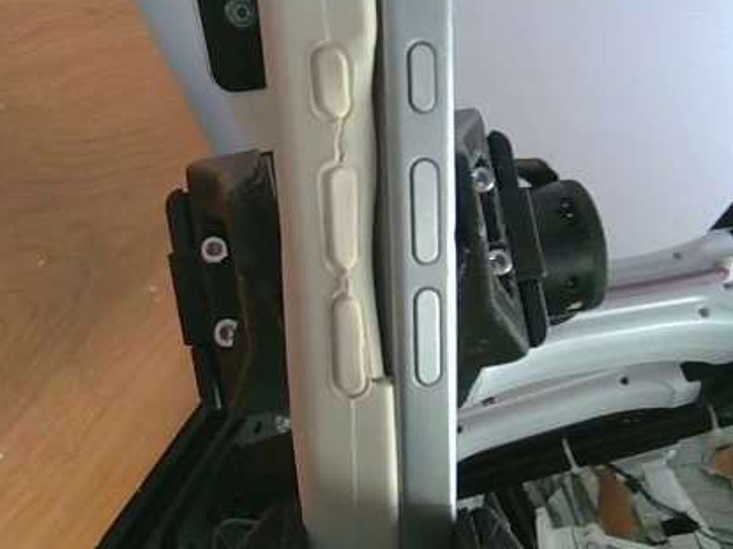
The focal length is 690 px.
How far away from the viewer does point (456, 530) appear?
8.5cm

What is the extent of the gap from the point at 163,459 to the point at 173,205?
328 millimetres

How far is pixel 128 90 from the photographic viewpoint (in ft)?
1.999

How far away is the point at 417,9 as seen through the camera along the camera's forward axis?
0.242 ft

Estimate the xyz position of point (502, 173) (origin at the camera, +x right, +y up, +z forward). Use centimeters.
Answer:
(3.9, 2.9, 20.0)

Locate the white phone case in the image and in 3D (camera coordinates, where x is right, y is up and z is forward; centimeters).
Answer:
(332, 403), at (-0.4, -1.5, 7.9)

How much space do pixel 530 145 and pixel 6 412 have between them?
1.773 ft

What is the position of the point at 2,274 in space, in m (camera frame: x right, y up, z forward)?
(-0.212, 0.000, 0.403)

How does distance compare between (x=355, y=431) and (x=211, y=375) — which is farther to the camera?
(x=211, y=375)

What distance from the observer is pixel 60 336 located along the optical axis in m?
0.428

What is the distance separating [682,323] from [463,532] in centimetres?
29.6

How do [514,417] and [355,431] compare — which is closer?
[355,431]

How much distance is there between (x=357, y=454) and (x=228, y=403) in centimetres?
11.5

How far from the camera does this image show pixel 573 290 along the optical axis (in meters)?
0.270

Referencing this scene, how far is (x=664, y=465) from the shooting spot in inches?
30.42

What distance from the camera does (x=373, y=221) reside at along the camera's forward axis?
79 millimetres

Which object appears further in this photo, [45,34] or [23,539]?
[45,34]

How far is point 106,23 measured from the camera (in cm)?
62.0
